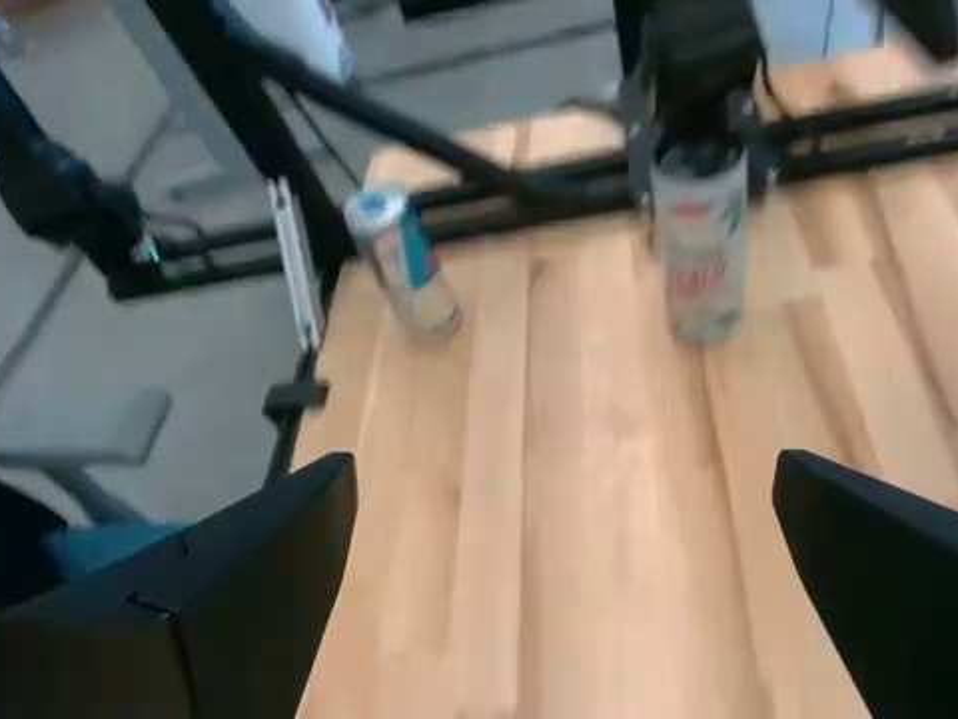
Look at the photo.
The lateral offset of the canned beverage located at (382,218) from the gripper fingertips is 0.103 m to the left.
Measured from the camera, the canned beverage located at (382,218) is 0.466 m away.
